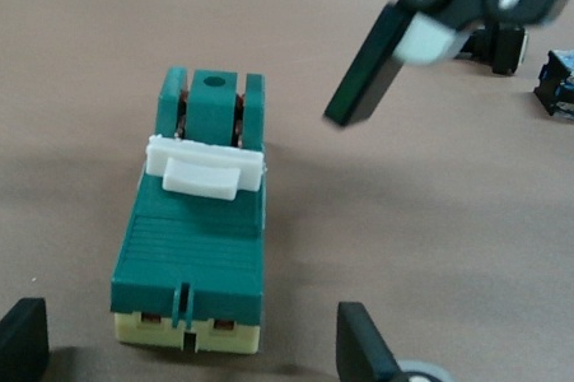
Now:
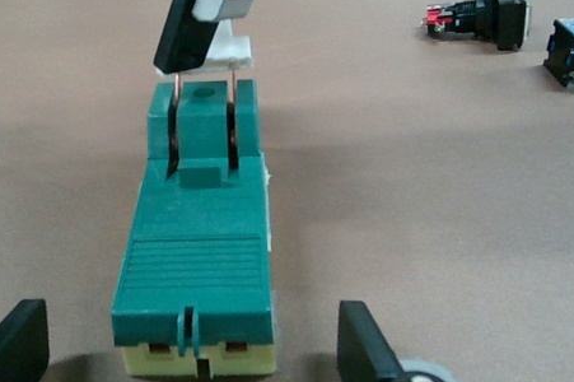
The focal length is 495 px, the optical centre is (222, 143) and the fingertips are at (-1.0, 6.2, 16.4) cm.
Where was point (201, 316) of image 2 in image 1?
[196, 292]
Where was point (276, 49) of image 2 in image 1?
[282, 46]
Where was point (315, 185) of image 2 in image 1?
[307, 182]
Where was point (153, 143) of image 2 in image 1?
[161, 125]
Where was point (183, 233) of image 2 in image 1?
[184, 214]
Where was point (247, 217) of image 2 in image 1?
[245, 205]
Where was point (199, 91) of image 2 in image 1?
[210, 79]
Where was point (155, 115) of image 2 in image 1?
[166, 98]
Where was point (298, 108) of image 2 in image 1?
[297, 107]
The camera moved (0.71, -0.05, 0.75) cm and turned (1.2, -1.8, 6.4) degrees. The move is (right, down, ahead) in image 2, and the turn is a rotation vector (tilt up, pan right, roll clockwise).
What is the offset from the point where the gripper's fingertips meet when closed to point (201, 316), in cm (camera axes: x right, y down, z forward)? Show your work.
In image 1: (196, 292)
Lens distortion: small
Corrected for the turn = (196, 292) rotated by (-1.2, 1.8, -6.4) degrees = (229, 304)
Disparity in x = 229 - 201 = 28 px
Pixels from centre = 229 - 222 = 7 px
Depth = (focal length · move right - pixels from centre · move ahead) / disparity = (495 · 0.71 - 7 · 0.75) / 28 = (351.45 - 5.25) / 28 = 346.2 / 28 = 12.4 cm
Right of the camera = (x - centre x) · depth / focal length = (201 - 222) · 12.4 / 495 = -0.5 cm
Down from the camera = (y - centre y) · depth / focal length = (316 - 143) · 12.4 / 495 = 4.3 cm
From the fingertips = (right, down, depth) - fingertips = (-0.5, 4.3, 12.4) - (-1.0, 6.2, 16.4) = (0.5, -1.9, -4.0) cm
Would closing now pinch that exact spot? no
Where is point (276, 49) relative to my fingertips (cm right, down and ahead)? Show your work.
In image 1: (282, 46)
Lens distortion: small, but the point shifts too little to triangulate reliably
Estimated depth ≈ 34.6 cm
Right of the camera = (x - centre x) · depth / focal length = (276 - 222) · 34.6 / 495 = 3.8 cm
Down from the camera = (y - centre y) · depth / focal length = (49 - 143) · 34.6 / 495 = -6.6 cm
From the fingertips = (right, down, depth) - fingertips = (3.8, -6.6, 34.6) - (-1.0, 6.2, 16.4) = (4.8, -12.8, 18.2) cm
Would closing now pinch that exact spot? no
